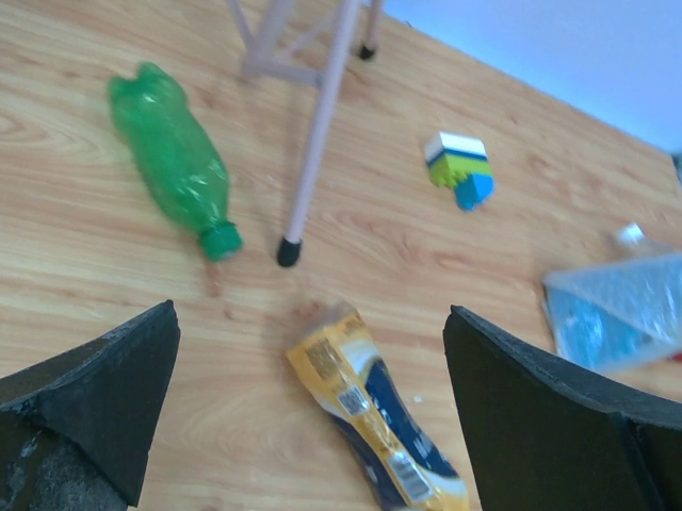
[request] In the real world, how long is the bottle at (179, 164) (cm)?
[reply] 15.2
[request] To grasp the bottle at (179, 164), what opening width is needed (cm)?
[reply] 5.6
